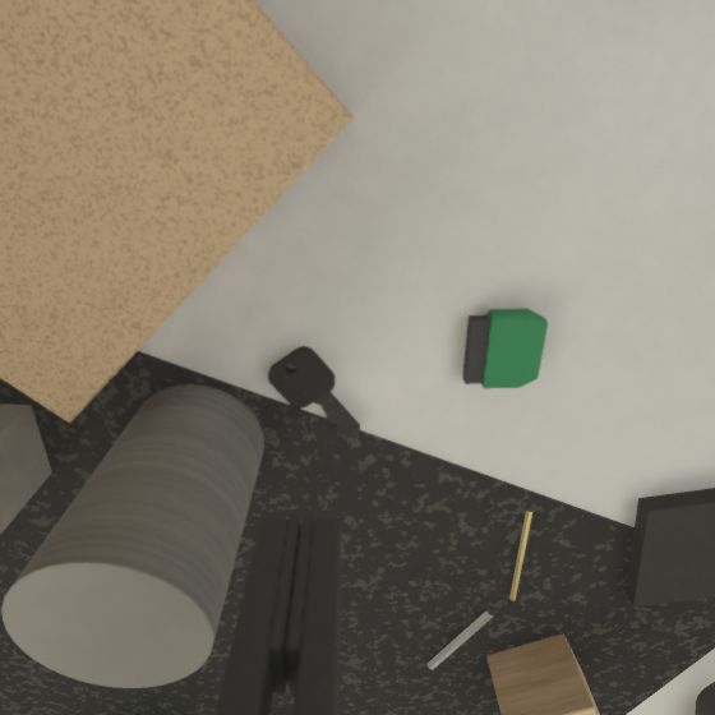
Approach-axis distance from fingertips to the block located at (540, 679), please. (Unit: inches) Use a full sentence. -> The approach depth from the fingertips to the block located at (540, 679) is about 2.5 in.
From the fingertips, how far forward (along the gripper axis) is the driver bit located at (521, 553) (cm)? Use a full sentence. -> In the gripper's forward direction, the gap from the tips to the driver bit located at (521, 553) measures 7.7 cm.
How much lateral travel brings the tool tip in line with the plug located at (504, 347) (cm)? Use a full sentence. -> In the left-right direction, the plug located at (504, 347) is displaced from the claw by 6.6 cm right.
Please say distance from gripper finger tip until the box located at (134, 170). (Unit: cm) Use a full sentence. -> Right now, the box located at (134, 170) is 10.1 cm from the gripper tips.
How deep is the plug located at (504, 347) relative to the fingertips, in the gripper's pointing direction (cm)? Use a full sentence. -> The forward distance from the fingertips along the gripper's axis to the plug located at (504, 347) is 6.8 cm.
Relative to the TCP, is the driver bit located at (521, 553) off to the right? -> yes
